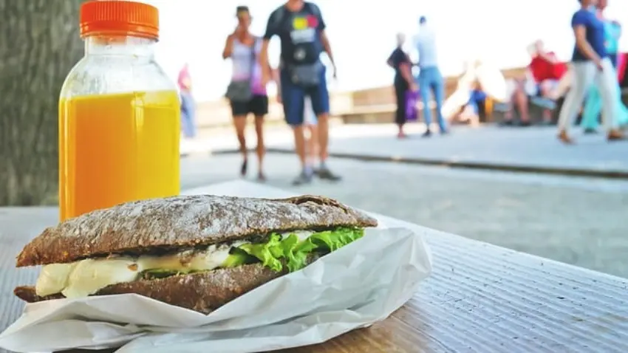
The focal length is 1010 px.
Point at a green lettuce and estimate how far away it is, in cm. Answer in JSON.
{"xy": [291, 248], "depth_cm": 57.5}
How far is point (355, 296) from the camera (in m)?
0.58
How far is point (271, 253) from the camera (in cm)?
56.7
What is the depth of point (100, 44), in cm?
71.9
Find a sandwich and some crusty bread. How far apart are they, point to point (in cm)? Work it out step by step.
Sandwich: at (185, 248), depth: about 55.7 cm
Crusty bread: at (182, 224), depth: about 55.3 cm
Difference across the image: about 1.3 cm
Depth difference = 55.7 - 55.3 = 0.4 cm
Total distance = sqrt(difference across the image^2 + depth difference^2) = sqrt(1.3^2 + 0.4^2) = 1.4 cm
